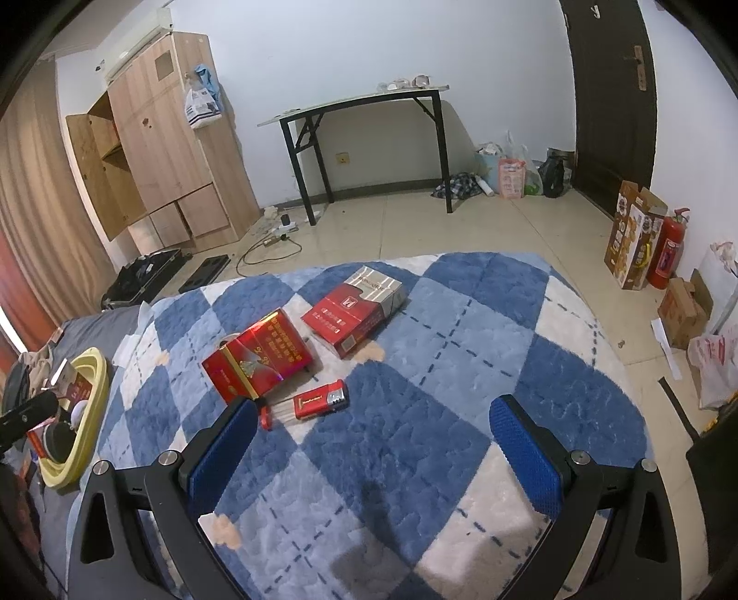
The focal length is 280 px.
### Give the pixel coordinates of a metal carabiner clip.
No metal carabiner clip in this image.

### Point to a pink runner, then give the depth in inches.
Not in view.

### Depth to the blue checked blanket located at (415, 416), please. [inches]
~7.7 in.

